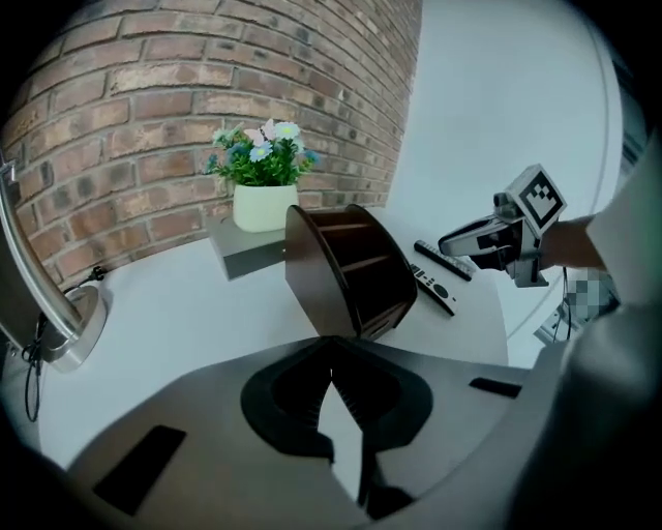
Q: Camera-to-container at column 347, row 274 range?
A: 14.0 centimetres
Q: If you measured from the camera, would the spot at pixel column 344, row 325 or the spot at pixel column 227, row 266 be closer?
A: the spot at pixel column 344, row 325
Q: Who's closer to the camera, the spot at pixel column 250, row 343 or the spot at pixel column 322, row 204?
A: the spot at pixel column 250, row 343
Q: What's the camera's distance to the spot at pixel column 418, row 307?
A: 23.8 centimetres
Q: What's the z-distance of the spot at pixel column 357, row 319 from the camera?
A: 12.2 centimetres
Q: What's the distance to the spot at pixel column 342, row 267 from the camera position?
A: 14.2 centimetres
